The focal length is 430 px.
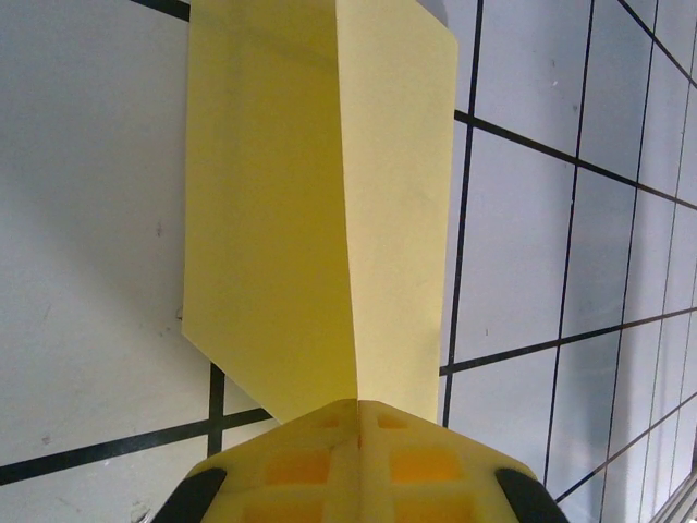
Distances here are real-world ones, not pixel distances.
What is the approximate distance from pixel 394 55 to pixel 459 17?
0.041 m

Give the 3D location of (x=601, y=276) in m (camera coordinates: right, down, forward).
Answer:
(0.162, 0.008, 0.271)

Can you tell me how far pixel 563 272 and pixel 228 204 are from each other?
0.197m

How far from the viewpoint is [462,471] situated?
64 mm

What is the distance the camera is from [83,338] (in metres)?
0.091

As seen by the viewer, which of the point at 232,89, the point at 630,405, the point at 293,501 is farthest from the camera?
the point at 630,405

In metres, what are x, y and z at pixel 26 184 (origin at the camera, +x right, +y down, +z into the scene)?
(-0.062, -0.015, 0.082)

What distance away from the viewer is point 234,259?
109 millimetres

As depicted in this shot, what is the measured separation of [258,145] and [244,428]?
0.076 meters

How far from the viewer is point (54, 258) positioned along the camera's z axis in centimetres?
8.6

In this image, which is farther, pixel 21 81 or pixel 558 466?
pixel 558 466

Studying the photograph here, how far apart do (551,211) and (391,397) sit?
0.443ft

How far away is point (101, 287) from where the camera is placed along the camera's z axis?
0.302ft

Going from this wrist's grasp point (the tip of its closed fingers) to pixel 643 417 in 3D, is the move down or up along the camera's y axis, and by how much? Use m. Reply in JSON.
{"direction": "down", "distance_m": 0.096}

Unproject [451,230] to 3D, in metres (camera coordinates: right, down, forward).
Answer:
(0.041, -0.013, 0.168)

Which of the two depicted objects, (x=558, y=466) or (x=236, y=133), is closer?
(x=236, y=133)

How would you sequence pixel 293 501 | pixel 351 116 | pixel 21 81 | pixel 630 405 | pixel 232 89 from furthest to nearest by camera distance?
1. pixel 630 405
2. pixel 351 116
3. pixel 232 89
4. pixel 21 81
5. pixel 293 501

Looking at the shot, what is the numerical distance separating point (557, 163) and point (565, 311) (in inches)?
3.25

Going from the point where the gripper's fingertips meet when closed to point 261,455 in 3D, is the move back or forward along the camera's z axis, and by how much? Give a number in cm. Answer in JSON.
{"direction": "back", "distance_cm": 2.5}

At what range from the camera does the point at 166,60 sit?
9.6cm

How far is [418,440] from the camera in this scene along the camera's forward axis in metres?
0.073

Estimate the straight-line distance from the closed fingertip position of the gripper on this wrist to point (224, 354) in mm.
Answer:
38

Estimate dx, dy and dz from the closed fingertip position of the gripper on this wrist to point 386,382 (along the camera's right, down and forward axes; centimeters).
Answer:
(1.2, 0.7, 5.4)

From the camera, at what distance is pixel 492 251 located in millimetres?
188

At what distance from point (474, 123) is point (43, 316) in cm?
15.6

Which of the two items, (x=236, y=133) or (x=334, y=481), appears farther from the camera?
(x=236, y=133)

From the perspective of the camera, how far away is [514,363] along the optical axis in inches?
8.26
